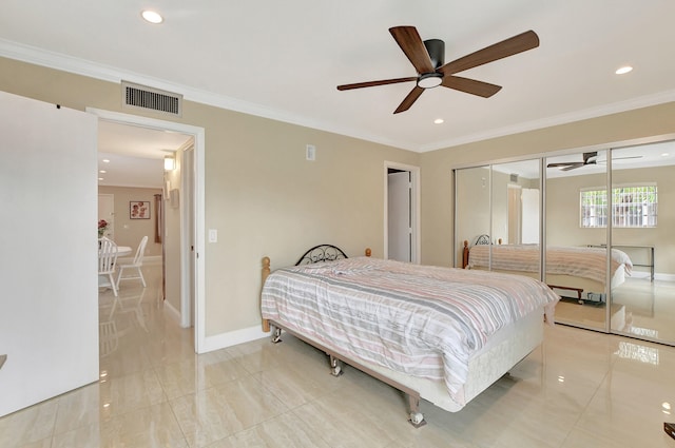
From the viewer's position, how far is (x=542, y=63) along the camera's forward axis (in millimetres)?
2564

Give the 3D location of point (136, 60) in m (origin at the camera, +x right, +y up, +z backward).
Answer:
(-1.66, 1.35, -2.54)

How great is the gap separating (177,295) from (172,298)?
0.36 m

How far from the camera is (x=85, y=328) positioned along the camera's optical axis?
2.49 meters

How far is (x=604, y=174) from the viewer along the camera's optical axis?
3686 mm

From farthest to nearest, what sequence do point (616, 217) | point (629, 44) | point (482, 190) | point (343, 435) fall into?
point (482, 190)
point (616, 217)
point (629, 44)
point (343, 435)

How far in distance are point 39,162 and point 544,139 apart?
17.3ft

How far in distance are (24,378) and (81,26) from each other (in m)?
2.50

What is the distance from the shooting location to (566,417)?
208cm

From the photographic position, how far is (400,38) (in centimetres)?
175

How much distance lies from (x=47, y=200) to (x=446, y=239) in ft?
16.1

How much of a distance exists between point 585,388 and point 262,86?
151 inches

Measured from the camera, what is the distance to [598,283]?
3762 mm

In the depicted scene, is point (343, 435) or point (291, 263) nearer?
point (343, 435)

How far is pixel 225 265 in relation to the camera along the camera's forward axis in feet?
11.0

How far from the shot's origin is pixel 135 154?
5336 millimetres

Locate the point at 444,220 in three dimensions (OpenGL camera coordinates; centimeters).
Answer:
(180, 5, -517)

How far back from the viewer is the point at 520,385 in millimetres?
2506

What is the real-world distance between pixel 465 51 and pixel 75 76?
3.17 m

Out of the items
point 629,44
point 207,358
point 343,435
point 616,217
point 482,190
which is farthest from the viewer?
point 482,190

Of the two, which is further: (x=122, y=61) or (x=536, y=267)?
(x=536, y=267)

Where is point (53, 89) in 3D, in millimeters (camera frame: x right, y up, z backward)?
(-2263, 1075, -2449)
